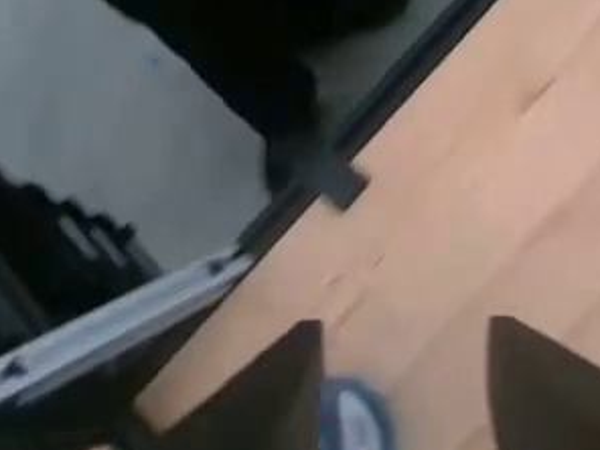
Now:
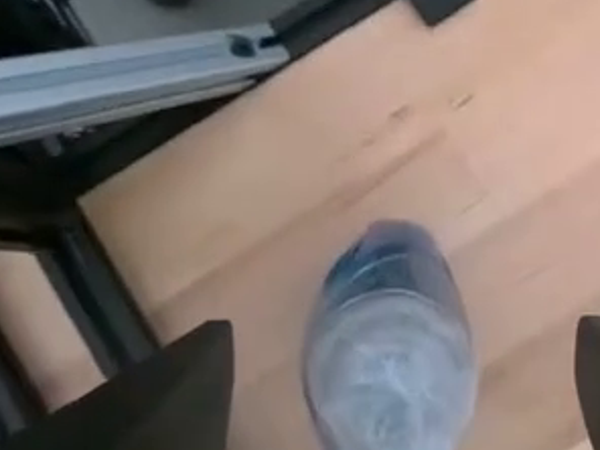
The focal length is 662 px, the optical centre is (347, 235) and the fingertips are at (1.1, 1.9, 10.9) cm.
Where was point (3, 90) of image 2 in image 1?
[53, 352]
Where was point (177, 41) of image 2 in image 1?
[173, 276]
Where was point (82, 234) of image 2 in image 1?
[137, 426]
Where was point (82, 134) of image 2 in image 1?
[122, 357]
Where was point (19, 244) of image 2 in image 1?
[101, 441]
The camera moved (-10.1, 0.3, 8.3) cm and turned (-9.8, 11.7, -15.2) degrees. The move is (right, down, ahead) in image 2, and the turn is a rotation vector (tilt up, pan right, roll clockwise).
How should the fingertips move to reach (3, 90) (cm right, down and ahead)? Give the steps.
In image 1: (53, 352)
Lens distortion: small
With the camera's turn undone = (53, 352) rotated by (9.8, -11.7, 15.2) degrees = (-132, 136)
Parallax in x = -132 - 3 = -135 px
Pixels from centre = -132 - 347 = -479 px
Depth = (focal length * move right - pixels from centre * move ahead) / parallax = (662 * (-10.1) - (-479) * 8.3) / (-135) = (-6686.2 - (-3975.7)) / (-135) = -2710.5 / (-135) = 20.1 cm
Right of the camera = (x - centre x) * depth / focal length = (3 - 347) * 20.1 / 662 = -10.4 cm
Down from the camera = (y - centre y) * depth / focal length = (90 - 235) * 20.1 / 662 = -4.4 cm
From the fingertips = (right, down, depth) - fingertips = (-10.4, -4.4, 20.1) - (1.1, 1.9, 10.9) = (-11.5, -6.3, 9.2) cm
Between the fingers? no
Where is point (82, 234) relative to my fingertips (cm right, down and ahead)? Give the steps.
In image 1: (137, 426)
Lens distortion: small
With the camera's turn undone = (137, 426) rotated by (9.8, -11.7, 15.2) degrees = (-47, 238)
Parallax in x = -47 - 82 = -129 px
Pixels from centre = -47 - 347 = -394 px
Depth = (focal length * move right - pixels from centre * move ahead) / parallax = (662 * (-10.1) - (-394) * 8.3) / (-129) = (-6686.2 - (-3270.2)) / (-129) = -3416 / (-129) = 26.5 cm
Right of the camera = (x - centre x) * depth / focal length = (82 - 347) * 26.5 / 662 = -10.6 cm
Down from the camera = (y - centre y) * depth / focal length = (234 - 235) * 26.5 / 662 = 0.0 cm
From the fingertips = (right, down, depth) - fingertips = (-10.6, 0.0, 26.5) - (1.1, 1.9, 10.9) = (-11.7, -1.9, 15.6) cm
Between the fingers? no
